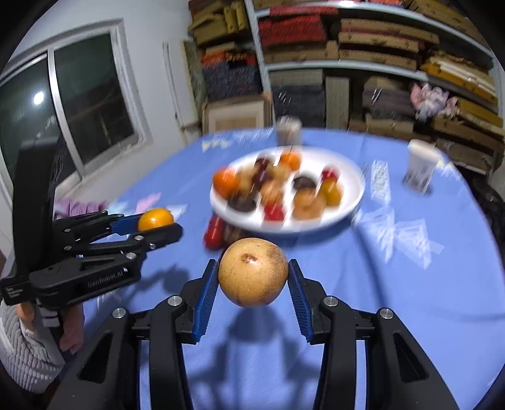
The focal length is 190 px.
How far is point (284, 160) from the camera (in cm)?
36.8
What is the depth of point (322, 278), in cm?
20.2
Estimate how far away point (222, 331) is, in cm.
17.2
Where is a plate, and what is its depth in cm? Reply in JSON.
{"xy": [353, 202], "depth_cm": 24.5}
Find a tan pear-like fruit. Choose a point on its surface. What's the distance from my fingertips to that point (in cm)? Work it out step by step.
Where the fingertips would meet: pixel (255, 268), depth ≈ 12.9 cm
Tan pear-like fruit: pixel (252, 276), depth ≈ 10.2 cm
Forward = object depth - fingertip depth = 10.2 - 12.9 = -2.7 cm
Right of the fingertips ≈ -0.1 cm
Down from the fingertips ≈ -0.3 cm
Straight-line distance = √(forward² + right² + down²) = √((-2.7)² + (-0.1)² + (-0.3)²) = 2.7 cm
